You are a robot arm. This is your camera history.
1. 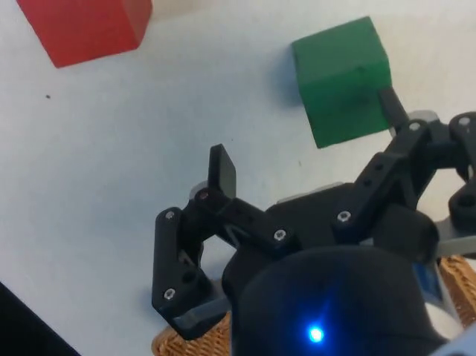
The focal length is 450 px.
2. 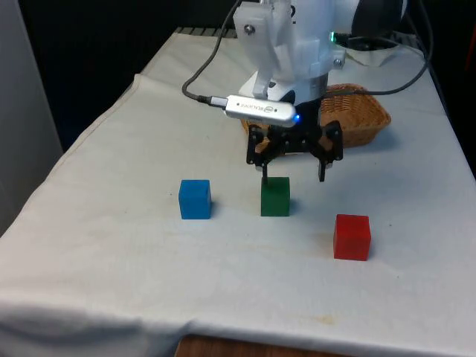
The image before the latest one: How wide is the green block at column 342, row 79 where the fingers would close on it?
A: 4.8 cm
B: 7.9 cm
A
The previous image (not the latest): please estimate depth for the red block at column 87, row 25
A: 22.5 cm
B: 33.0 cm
A
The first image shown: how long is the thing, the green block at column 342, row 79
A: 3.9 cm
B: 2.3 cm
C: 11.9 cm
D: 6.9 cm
D
